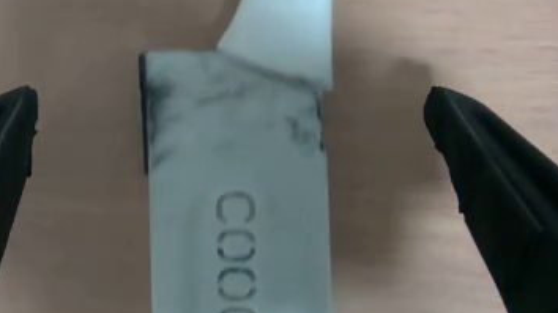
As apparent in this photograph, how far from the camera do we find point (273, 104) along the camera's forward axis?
0.135 metres

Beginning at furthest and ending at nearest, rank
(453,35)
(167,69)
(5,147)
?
(453,35), (167,69), (5,147)

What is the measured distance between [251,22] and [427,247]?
0.271ft

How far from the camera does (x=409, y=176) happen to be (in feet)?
0.527

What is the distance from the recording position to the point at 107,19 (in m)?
0.147

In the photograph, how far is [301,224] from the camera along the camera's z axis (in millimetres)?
135

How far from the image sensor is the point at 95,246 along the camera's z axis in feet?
0.470

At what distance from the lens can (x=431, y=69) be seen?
164 mm

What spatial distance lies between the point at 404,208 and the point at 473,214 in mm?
48

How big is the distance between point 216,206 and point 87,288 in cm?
4.7

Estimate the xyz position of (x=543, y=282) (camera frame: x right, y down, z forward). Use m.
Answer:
(0.041, 0.019, 0.091)

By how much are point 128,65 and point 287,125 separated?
0.052 meters

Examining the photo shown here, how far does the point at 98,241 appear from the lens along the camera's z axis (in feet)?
0.470

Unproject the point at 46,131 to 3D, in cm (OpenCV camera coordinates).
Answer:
(-6.7, -0.7, 14.2)

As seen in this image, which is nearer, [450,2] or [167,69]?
[167,69]

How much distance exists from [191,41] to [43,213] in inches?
2.60

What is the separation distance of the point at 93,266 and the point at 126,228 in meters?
0.014

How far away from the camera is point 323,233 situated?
137 millimetres

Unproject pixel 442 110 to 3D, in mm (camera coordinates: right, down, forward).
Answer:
(37, -11, 126)

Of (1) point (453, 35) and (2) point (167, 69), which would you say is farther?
(1) point (453, 35)

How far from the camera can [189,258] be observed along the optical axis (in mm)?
130

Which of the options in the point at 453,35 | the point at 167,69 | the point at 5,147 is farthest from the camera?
the point at 453,35
